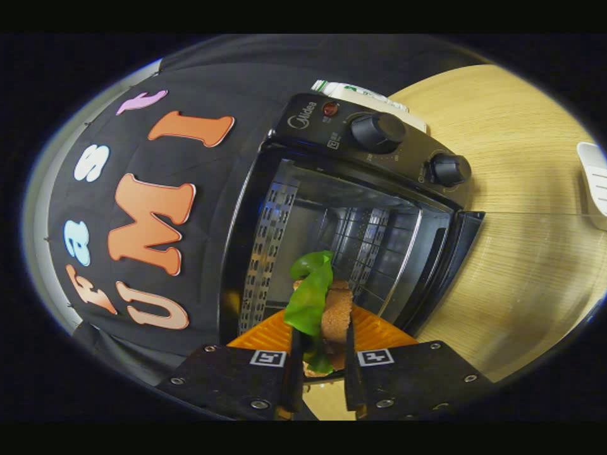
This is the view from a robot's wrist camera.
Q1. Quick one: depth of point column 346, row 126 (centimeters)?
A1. 12.7

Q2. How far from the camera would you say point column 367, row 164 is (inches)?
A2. 5.3

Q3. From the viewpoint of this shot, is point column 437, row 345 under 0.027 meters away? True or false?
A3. false

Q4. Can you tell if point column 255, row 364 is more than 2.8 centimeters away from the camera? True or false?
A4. true

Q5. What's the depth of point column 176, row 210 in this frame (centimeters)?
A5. 50.0

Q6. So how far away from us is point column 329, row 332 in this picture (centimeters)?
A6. 10.0

